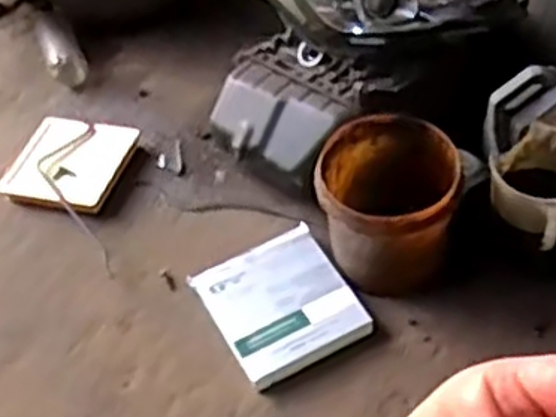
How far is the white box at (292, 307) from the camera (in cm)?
174.4
